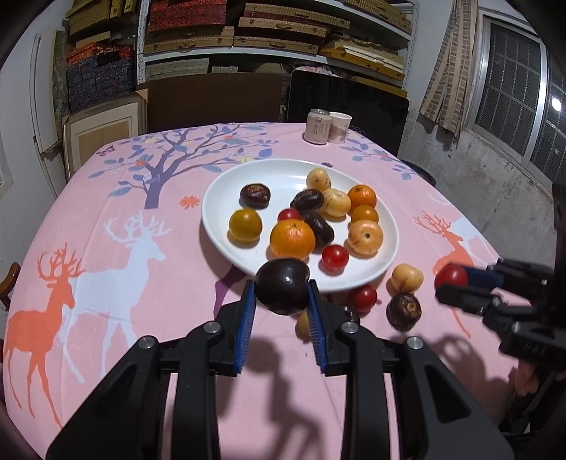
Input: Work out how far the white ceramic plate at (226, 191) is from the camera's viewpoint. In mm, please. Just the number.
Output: 296
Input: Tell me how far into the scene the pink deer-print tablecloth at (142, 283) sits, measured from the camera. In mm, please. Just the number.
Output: 195
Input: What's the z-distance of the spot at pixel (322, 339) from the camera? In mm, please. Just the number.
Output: 74
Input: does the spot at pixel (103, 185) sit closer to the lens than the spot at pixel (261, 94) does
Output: Yes
